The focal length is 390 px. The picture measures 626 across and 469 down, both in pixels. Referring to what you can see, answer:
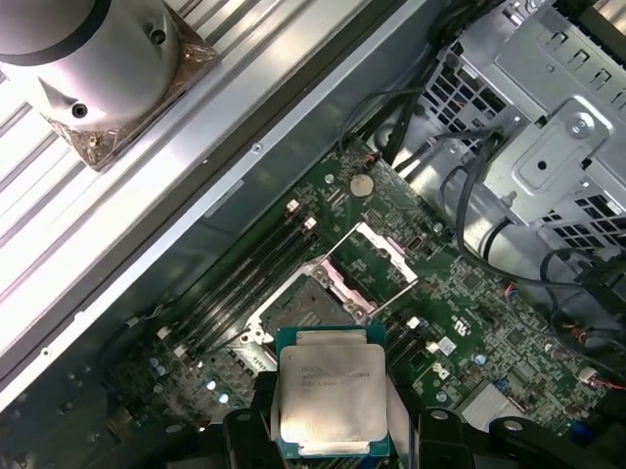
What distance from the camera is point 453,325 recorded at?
322 millimetres

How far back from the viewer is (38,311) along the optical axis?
35.3 centimetres

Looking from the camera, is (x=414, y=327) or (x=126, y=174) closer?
(x=414, y=327)

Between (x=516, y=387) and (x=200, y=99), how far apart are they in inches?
14.89

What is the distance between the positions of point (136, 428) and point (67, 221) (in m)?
0.198

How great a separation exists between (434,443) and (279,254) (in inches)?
9.45

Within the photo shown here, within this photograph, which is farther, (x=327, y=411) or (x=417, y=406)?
(x=327, y=411)

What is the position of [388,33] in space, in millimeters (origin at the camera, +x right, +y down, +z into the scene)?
(38, -100, 188)

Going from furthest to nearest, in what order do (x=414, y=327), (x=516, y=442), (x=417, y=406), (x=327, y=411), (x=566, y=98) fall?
(x=414, y=327) > (x=566, y=98) > (x=327, y=411) > (x=417, y=406) > (x=516, y=442)

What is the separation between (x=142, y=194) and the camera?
360mm

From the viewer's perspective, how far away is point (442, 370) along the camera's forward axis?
319mm

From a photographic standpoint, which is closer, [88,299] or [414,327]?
[88,299]

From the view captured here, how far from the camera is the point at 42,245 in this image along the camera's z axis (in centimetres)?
35.8

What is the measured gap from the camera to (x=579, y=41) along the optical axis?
25.3cm

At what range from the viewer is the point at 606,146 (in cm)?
24.9

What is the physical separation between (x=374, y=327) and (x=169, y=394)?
230 mm

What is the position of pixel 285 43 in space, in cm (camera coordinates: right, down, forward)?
(-2.4, -18.6, 36.6)

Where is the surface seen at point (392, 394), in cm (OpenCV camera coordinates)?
(3.0, 5.7, 14.2)

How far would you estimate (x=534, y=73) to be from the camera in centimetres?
25.3

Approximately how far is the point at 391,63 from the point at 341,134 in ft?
0.203

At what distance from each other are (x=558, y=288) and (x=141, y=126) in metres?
0.390

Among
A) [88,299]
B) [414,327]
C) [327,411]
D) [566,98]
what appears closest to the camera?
[327,411]

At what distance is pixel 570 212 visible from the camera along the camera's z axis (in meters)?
0.295
